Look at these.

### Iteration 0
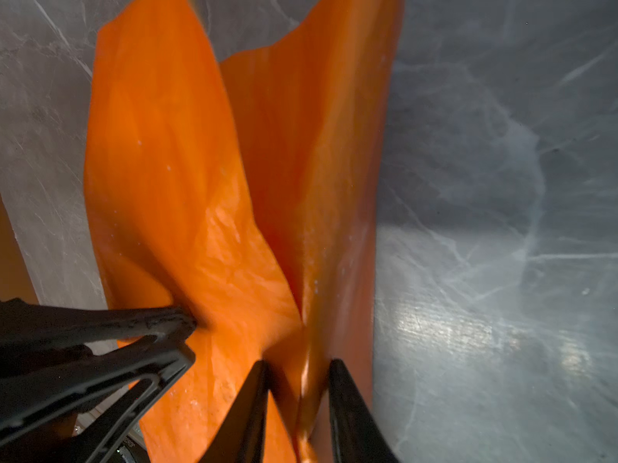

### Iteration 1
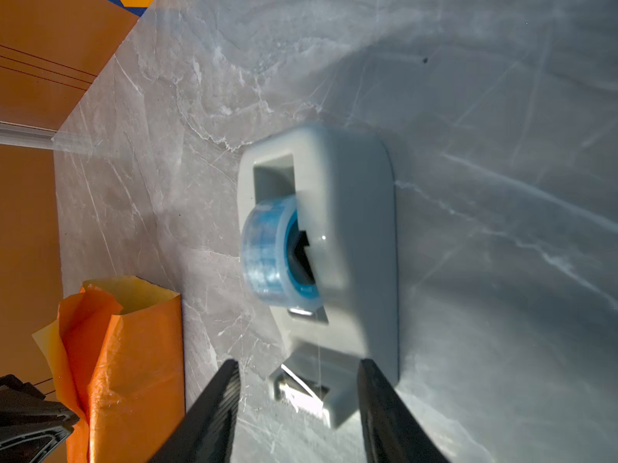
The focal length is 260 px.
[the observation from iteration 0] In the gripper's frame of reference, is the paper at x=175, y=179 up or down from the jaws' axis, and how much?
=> up by 60 mm
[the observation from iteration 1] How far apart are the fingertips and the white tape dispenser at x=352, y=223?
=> ~55 mm
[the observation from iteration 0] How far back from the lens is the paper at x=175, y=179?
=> ~92 mm
